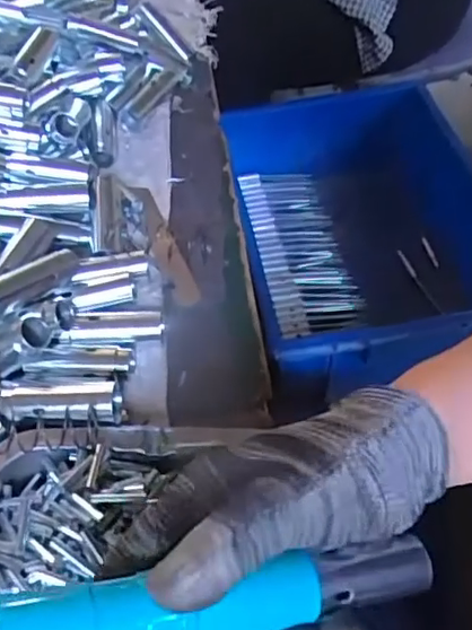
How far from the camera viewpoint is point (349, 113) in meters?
0.877

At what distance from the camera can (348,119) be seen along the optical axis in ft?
2.888

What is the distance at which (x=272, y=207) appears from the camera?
94.4 centimetres

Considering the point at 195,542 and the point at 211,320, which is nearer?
the point at 195,542

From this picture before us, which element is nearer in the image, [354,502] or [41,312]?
[354,502]

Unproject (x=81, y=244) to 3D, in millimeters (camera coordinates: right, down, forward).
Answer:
(-118, -54, 473)

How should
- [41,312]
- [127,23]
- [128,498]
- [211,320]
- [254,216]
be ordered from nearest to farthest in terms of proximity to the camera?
1. [128,498]
2. [41,312]
3. [211,320]
4. [127,23]
5. [254,216]

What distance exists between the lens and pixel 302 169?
93.9 centimetres

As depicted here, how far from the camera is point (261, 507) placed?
222 mm

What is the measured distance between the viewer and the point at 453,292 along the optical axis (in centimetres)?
86.4

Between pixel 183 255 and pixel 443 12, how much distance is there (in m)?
0.795

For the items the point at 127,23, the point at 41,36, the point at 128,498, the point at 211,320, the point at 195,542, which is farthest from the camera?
the point at 127,23

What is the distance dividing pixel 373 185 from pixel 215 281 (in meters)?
0.511

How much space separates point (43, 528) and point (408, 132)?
0.746 metres

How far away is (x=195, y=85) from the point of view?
602 millimetres

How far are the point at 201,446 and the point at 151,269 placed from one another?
0.154 meters

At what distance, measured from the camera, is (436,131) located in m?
0.885

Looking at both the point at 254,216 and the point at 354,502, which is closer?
the point at 354,502

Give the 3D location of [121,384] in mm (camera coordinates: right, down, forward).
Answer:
(-73, 44, 401)

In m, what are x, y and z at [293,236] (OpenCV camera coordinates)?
(0.079, -0.112, 0.905)

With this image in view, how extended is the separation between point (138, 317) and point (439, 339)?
0.347m

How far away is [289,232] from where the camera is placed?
0.911 m

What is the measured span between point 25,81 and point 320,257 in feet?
1.621
